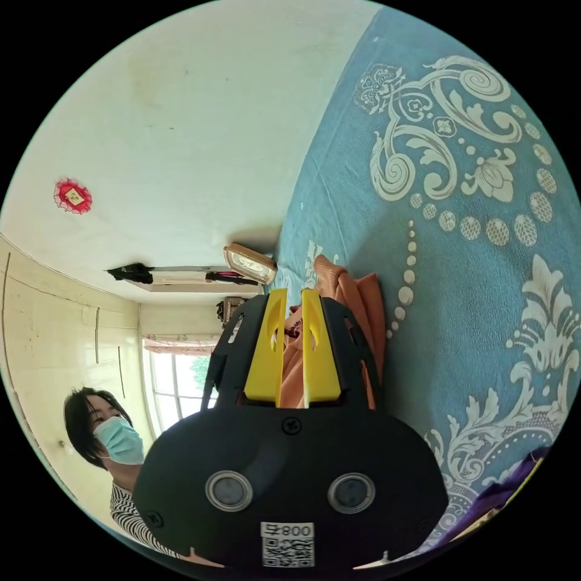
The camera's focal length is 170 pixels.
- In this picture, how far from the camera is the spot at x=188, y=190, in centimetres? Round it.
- 55 cm.
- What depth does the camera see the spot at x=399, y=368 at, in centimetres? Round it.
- 17 cm.
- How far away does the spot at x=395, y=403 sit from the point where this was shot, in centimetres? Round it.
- 16 cm.
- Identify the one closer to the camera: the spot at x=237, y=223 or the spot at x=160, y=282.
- The spot at x=237, y=223.
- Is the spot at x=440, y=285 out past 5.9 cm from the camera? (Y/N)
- Y.
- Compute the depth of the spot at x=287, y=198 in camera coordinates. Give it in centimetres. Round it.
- 66 cm.
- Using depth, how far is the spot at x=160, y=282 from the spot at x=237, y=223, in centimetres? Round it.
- 197 cm.
